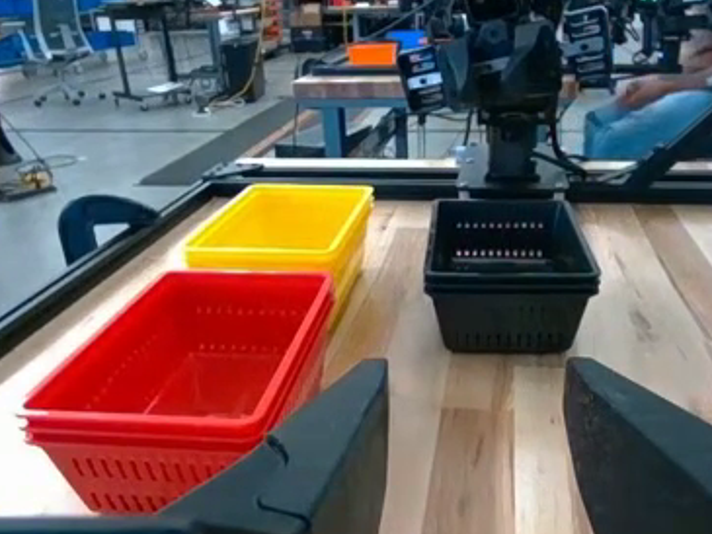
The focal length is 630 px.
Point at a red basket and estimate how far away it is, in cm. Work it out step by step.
Location: (160, 402)
Edges: (69, 481), (309, 273)
Span in the image = √((309 - 69)² + (481 - 273)²) = 318 px
True span ≈ 17.3 cm
Depth = focal length · true span / span in the image = 630 · 17.3 / 318 = 34.3 cm
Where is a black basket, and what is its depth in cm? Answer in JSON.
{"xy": [504, 242], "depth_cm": 56.6}
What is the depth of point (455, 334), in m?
0.435
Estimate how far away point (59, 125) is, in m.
4.505
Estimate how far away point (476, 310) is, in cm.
42.1
